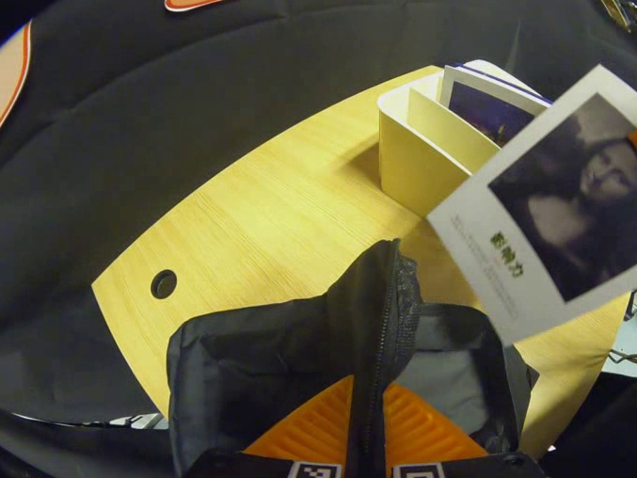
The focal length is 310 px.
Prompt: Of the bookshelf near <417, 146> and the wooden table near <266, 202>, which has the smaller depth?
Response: The bookshelf.

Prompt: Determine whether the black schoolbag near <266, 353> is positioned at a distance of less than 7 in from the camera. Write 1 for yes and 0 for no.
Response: 0

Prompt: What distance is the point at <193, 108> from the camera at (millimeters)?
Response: 423 mm.

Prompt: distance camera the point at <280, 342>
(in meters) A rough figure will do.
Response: 0.34 m.

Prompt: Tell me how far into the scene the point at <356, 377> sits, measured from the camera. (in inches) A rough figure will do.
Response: 5 in.

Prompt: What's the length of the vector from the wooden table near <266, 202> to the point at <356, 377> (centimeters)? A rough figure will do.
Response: 45 cm.

